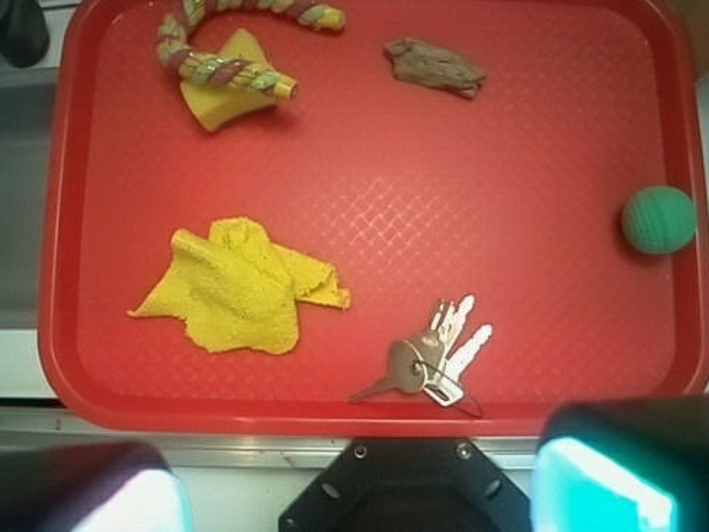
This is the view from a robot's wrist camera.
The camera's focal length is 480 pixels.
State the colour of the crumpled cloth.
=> The crumpled cloth is yellow.
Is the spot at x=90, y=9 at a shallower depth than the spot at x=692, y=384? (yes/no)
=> no
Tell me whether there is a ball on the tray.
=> Yes, there is a ball near the right edge of the tray.
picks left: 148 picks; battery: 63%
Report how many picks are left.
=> 148 picks
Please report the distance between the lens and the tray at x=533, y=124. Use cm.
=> 30.3
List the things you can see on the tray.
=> Twisted rope-like piece, yellow curved object, brown woody piece, ball, cloth, keys
